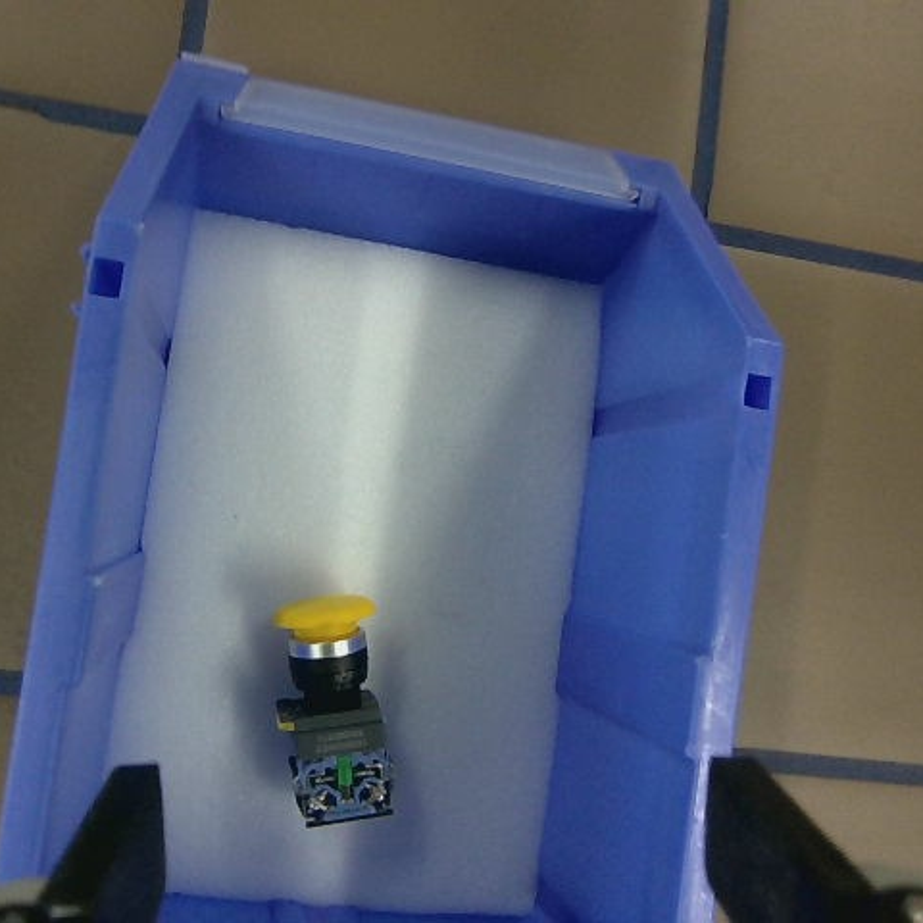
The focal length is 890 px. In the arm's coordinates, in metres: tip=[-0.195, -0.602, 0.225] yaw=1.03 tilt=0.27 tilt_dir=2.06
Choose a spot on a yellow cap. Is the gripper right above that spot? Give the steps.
Yellow cap: at (318, 620)
Where the gripper would land: (334, 677)
Offset right in the picture ≈ -0.007 m
Offset up in the picture ≈ 0.021 m
Picture right, in the arm's axes = (cos(yaw), sin(yaw)) = (cos(1.03), sin(1.03)) = (0.515, 0.857)
Picture up, in the arm's axes = (-sin(yaw), cos(yaw)) = (-0.857, 0.515)
Move = offset right × picture right + offset up × picture up = -0.007 × (0.515, 0.857) + 0.021 × (-0.857, 0.515) = (-0.022, 0.005) m
Target = tip + move = (-0.195, -0.602) + (-0.022, 0.005) = (-0.217, -0.597) m
Length of the move = √((-0.022)² + 0.005²) = 0.023 m
Lined up (within 0.02 m)? 0.023 ≥ 0.02, so no
